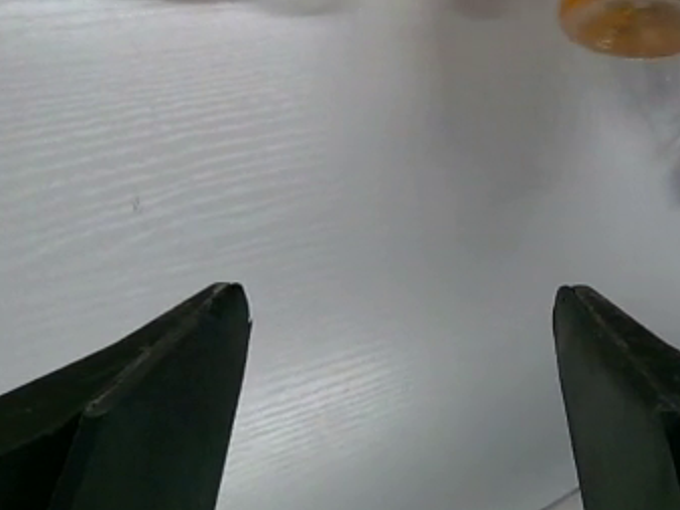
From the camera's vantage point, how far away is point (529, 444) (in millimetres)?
386

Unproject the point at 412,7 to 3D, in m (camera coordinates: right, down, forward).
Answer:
(0.032, -0.110, 0.343)

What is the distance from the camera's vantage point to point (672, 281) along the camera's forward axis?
0.44 meters

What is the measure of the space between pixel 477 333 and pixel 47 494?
1.001 feet

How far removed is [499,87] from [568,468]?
197 millimetres

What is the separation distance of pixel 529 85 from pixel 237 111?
15.5cm

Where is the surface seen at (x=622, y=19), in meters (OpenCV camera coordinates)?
(0.106, -0.088, 0.282)

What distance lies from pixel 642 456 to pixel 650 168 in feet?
1.24

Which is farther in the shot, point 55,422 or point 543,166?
point 543,166

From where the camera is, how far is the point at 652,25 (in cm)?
28.0

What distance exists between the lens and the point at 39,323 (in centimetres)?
27.3

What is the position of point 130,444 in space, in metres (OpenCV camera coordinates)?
(-0.024, 0.022, 0.096)

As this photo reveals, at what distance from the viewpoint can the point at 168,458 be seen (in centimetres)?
10.9

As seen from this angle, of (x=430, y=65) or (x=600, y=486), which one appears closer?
(x=600, y=486)

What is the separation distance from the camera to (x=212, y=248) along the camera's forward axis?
0.30 metres

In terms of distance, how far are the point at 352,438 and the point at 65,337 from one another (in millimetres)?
123

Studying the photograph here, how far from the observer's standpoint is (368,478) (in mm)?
340

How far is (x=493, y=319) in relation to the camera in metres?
0.37

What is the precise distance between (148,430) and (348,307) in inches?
9.15

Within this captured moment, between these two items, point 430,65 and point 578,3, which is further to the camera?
point 430,65

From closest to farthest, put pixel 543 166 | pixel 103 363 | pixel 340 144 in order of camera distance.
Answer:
1. pixel 103 363
2. pixel 340 144
3. pixel 543 166

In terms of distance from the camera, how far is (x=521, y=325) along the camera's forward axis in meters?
0.38

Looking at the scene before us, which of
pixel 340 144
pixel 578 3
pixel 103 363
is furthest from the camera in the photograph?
pixel 340 144
